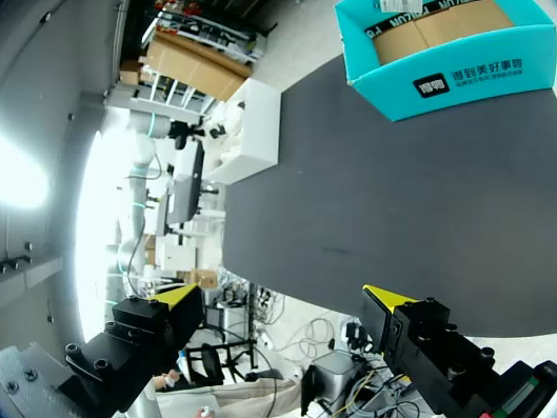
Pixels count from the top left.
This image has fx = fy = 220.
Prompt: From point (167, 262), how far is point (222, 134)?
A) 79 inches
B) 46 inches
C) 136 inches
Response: C)

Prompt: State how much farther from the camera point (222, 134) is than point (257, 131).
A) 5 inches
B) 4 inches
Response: A)

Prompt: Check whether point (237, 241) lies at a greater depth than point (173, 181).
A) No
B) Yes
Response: A)

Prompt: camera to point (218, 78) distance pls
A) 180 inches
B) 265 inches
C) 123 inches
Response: C)

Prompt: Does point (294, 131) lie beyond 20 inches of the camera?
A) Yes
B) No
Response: A)

